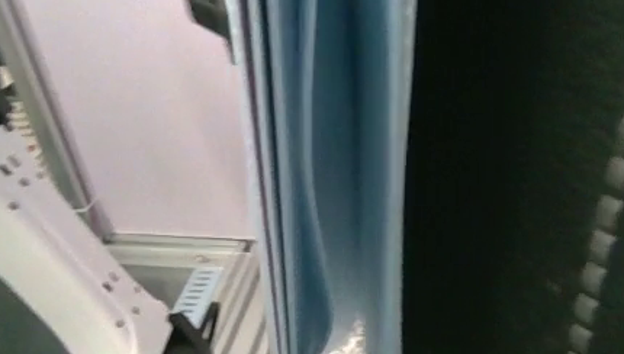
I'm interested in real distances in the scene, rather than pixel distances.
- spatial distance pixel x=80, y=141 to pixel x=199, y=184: 6.3 inches
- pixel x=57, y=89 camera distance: 29.0 inches
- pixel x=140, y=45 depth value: 26.7 inches
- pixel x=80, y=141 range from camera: 30.3 inches
